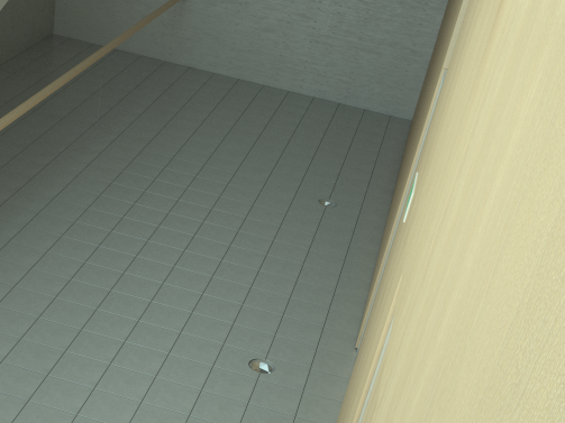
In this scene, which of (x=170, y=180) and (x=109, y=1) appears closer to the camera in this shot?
(x=170, y=180)

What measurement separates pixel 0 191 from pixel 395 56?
18.6 ft

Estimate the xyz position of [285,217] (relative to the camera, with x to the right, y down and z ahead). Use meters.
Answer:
(0.03, 0.07, 9.14)

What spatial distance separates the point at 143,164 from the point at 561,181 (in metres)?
8.75

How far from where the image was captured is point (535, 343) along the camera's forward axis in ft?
2.87

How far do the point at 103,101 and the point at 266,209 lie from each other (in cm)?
284

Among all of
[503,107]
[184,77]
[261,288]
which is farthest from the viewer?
[184,77]

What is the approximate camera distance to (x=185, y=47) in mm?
12765

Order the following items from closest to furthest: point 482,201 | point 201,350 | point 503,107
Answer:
point 482,201 → point 503,107 → point 201,350

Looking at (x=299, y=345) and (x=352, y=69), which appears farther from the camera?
(x=352, y=69)

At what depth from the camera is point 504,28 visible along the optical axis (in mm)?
2374

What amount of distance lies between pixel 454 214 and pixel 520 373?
4.18 feet

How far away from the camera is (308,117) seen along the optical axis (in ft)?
39.2

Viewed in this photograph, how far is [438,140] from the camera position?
3915 mm

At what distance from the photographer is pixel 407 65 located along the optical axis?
12.4 metres

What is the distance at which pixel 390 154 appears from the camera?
1131 centimetres

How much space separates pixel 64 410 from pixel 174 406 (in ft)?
2.35

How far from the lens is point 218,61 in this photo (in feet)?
41.8

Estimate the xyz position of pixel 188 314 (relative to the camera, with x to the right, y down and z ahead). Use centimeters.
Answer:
(-70, 75, 713)

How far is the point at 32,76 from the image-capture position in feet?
37.1

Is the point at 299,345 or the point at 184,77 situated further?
the point at 184,77

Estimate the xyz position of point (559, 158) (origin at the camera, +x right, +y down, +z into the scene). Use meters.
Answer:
(0.29, -0.05, 1.07)

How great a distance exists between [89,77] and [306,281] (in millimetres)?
4868
